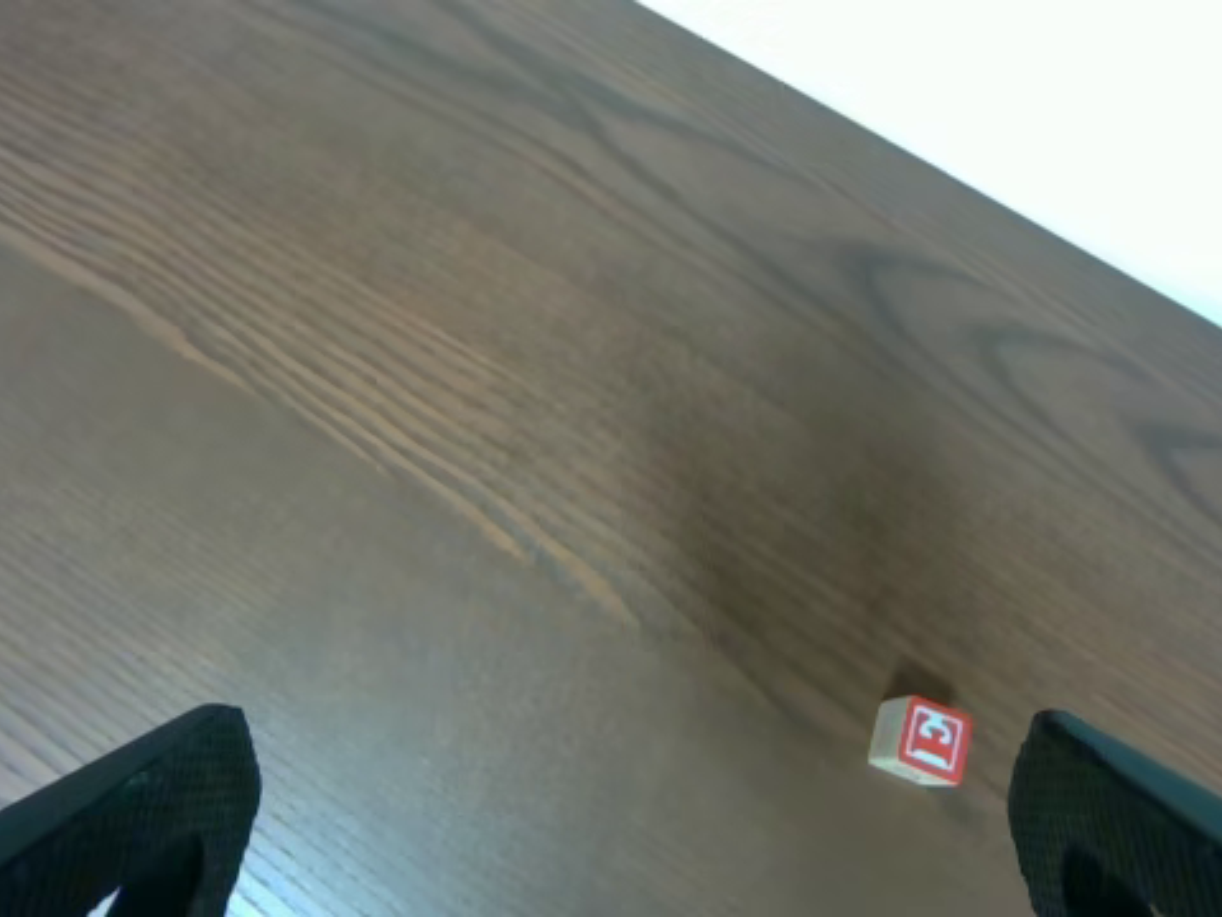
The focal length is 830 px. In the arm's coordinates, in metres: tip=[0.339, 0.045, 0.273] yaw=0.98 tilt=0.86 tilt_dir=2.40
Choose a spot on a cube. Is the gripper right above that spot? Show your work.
Cube: pixel (922, 729)
Where the gripper would land: (508, 787)
Offset right in the picture ~ 0.175 m
Offset up in the picture ~ 0.024 m
Picture right, in the arm's axes = (cos(yaw), sin(yaw)) = (cos(0.98), sin(0.98)) = (0.557, 0.830)
Picture up, in the arm's axes = (-sin(yaw), cos(yaw)) = (-0.830, 0.557)
Move = offset right * picture right + offset up * picture up = 0.175 * (0.557, 0.830) + 0.024 * (-0.830, 0.557) = (0.078, 0.159) m
Target = tip + move = (0.339, 0.045) + (0.078, 0.159) = (0.417, 0.204) m
Length of the move = sqrt(0.078**2 + 0.159**2) = 0.177 m
Lined up (within 0.02 m)? 0.177 >= 0.02, so no
